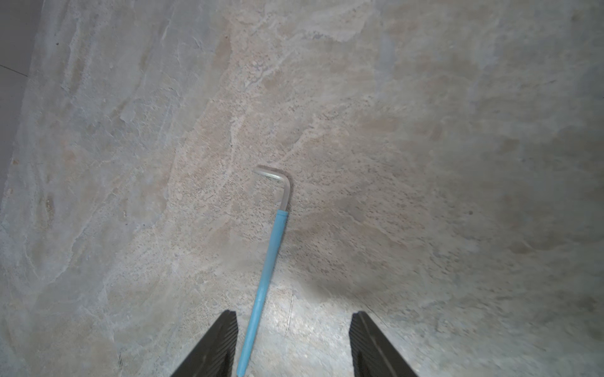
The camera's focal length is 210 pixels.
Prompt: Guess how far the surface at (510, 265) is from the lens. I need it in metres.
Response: 0.111 metres

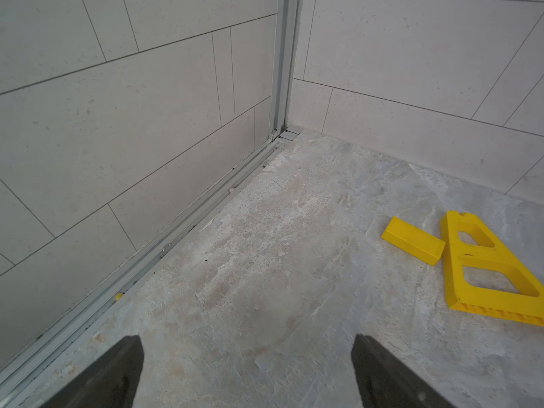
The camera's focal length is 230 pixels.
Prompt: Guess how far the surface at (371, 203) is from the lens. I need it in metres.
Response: 0.341 metres

